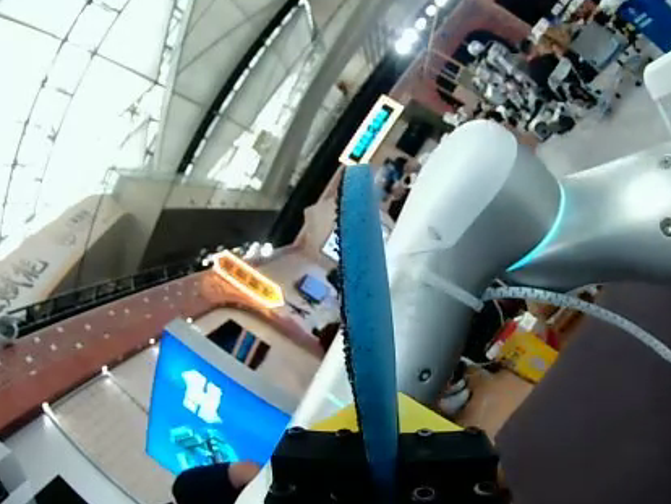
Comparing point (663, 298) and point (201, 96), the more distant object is point (201, 96).
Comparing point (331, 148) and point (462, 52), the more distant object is point (331, 148).
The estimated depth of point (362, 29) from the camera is 5.10 m.
